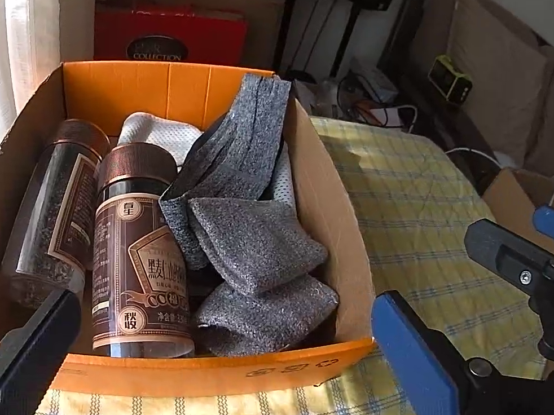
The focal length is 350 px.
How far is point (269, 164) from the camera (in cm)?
30.9
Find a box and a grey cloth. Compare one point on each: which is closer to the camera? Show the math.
Box: at (104, 92), depth ≈ 34.9 cm
Grey cloth: at (257, 245), depth ≈ 21.7 cm
Compare the depths: 21.7 < 34.9
Answer: grey cloth
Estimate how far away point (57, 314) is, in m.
0.087
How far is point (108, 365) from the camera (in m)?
0.136
